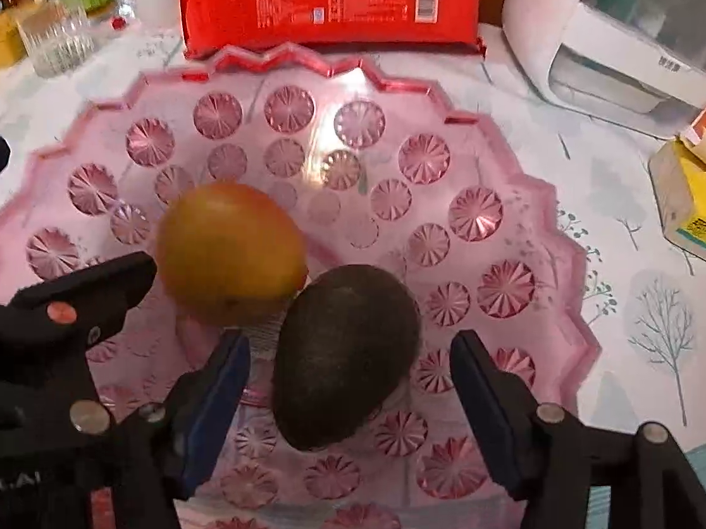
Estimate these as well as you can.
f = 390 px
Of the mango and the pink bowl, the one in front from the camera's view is the mango.
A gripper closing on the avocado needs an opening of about 0.051 meters.
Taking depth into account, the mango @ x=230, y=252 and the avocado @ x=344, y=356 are 0.058 meters apart.
